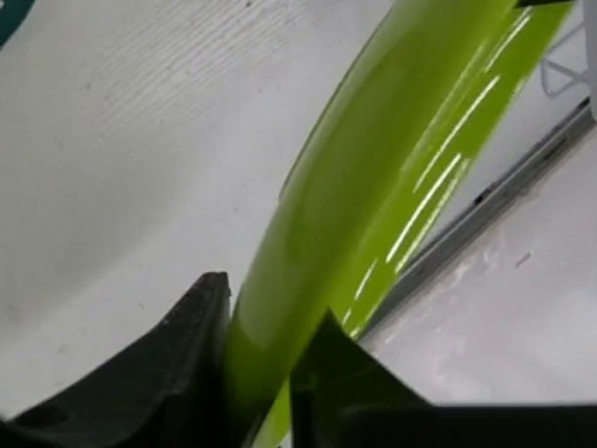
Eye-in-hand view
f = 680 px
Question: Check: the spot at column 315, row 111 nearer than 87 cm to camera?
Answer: Yes

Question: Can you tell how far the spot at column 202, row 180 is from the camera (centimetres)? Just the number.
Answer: 34.5

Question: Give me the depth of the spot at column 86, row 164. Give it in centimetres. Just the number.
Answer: 30.6

